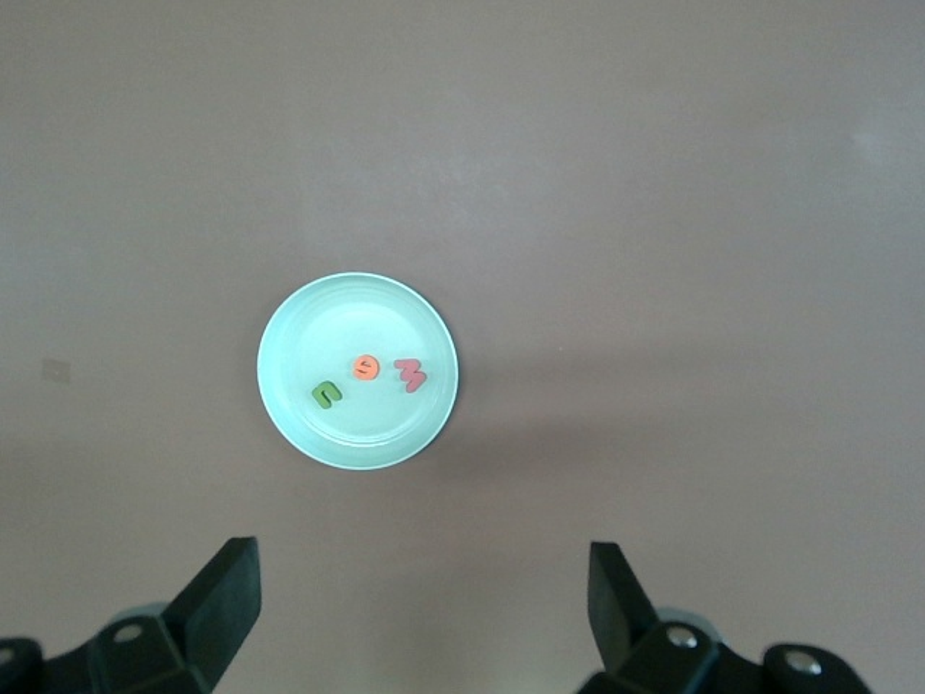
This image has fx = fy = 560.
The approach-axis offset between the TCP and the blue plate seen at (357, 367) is 41 centimeters.
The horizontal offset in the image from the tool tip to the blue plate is 9 centimeters to the left.
